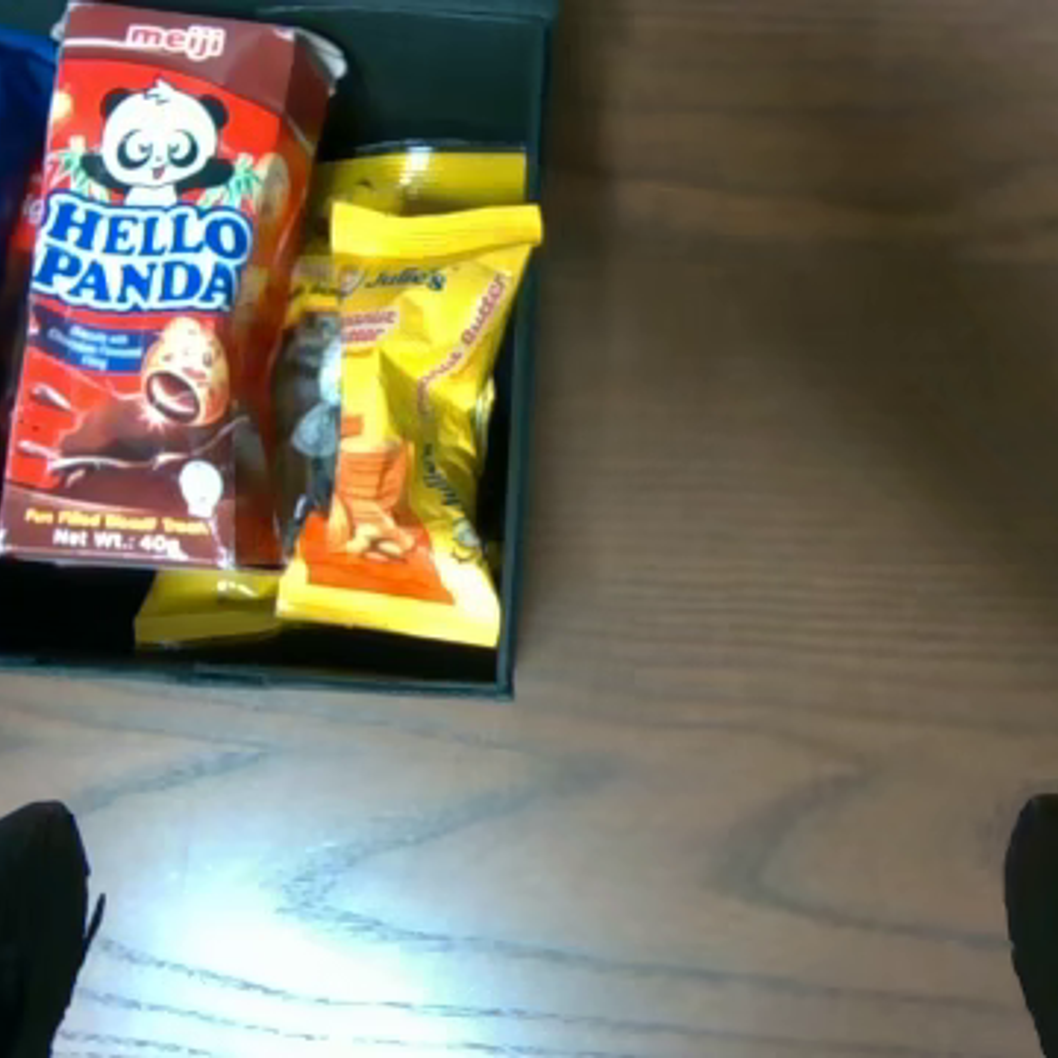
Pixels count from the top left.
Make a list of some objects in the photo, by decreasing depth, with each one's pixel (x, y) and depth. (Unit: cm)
- yellow snack packet: [415, 177], 30.2 cm
- yellow snack packet: [180, 609], 27.8 cm
- yellow snack packet: [424, 304], 23.4 cm

